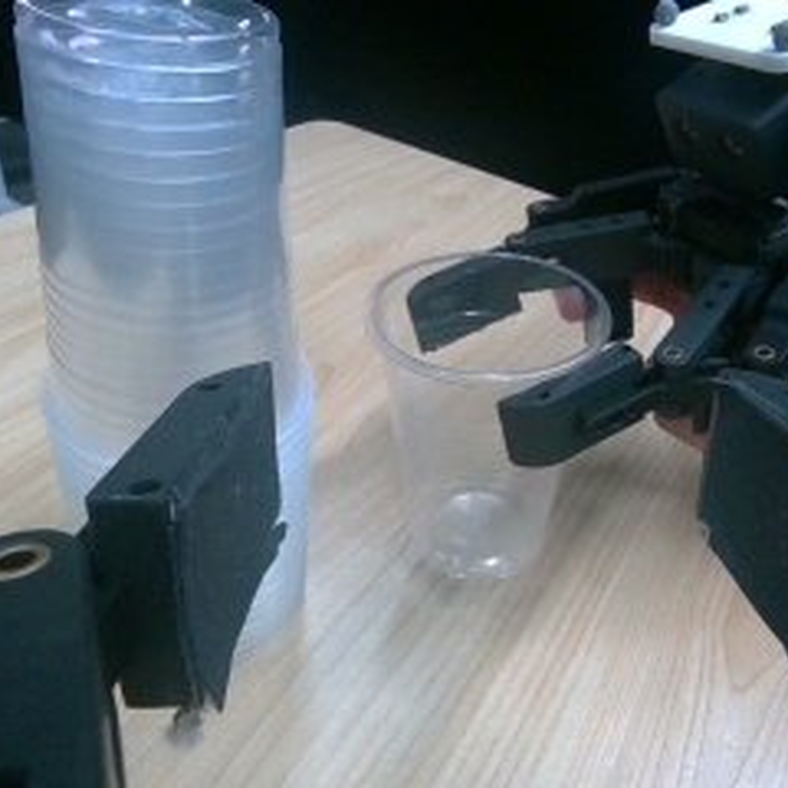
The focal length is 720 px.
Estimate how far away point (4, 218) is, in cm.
44.4
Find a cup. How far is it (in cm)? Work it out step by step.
Pixel: (487, 320)
Edges: (489, 254), (489, 576)
Size in pixels = 576 - 254 = 322 px
Real size: about 10.9 cm
Depth = focal length * real size / size in pixels = 720 * 10.9 / 322 = 24.4 cm
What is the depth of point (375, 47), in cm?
121.2
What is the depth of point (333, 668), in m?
0.233
